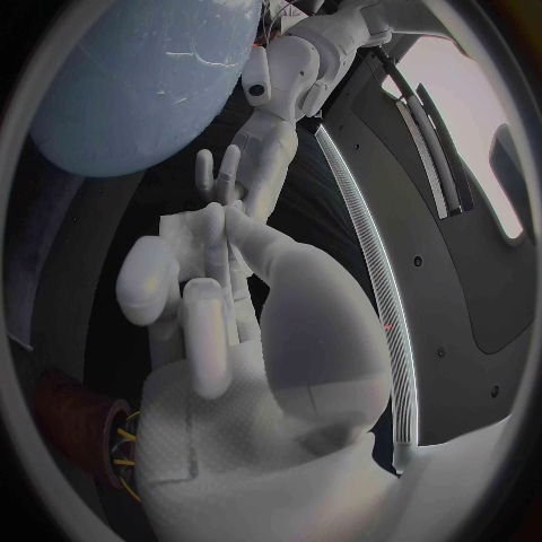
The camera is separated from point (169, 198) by 59.9 centimeters.
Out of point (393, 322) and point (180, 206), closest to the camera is point (180, 206).
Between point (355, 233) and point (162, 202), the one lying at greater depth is point (355, 233).
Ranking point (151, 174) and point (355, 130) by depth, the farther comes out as point (355, 130).
